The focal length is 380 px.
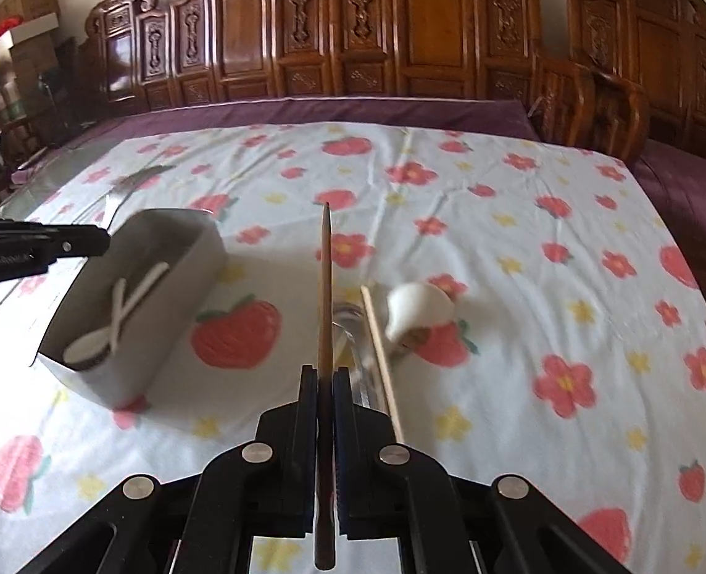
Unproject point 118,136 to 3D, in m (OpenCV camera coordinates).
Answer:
(-0.885, -0.581, 1.168)

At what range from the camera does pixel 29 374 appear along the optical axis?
10.74 inches

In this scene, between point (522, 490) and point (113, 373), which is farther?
point (113, 373)

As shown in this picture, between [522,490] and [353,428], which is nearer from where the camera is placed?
[522,490]

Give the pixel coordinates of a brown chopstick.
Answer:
(324, 289)

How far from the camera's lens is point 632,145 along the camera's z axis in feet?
1.84

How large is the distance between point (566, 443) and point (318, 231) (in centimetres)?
31.2

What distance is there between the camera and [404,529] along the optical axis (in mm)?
66

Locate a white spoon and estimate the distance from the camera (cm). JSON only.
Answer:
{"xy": [103, 337], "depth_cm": 29.3}

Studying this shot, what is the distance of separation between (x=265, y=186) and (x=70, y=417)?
1.211 feet

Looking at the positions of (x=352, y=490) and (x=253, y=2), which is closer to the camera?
(x=352, y=490)

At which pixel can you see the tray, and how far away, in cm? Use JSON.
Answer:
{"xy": [179, 289], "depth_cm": 30.0}

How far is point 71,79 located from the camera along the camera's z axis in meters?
1.33

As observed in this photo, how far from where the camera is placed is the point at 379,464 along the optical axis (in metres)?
0.07

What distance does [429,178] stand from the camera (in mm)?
477

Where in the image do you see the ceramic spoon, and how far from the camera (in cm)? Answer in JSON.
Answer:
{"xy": [416, 311], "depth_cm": 28.7}

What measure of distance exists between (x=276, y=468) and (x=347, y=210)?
378 millimetres

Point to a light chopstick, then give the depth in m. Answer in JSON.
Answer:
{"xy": [381, 356], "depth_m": 0.271}

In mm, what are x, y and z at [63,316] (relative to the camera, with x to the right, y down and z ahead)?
(-273, 28, 284)

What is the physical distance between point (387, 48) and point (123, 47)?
4.025 feet

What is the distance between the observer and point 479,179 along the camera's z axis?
18.61 inches

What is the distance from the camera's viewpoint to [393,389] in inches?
10.31
